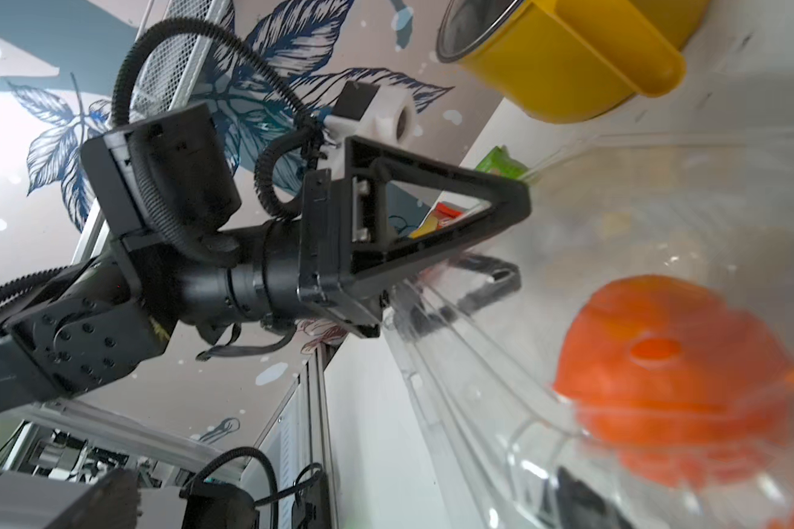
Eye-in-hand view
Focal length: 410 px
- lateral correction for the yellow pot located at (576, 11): right
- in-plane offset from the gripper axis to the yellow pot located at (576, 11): 0.137 meters right / 0.100 meters up
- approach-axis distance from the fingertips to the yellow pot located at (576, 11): 0.209 meters
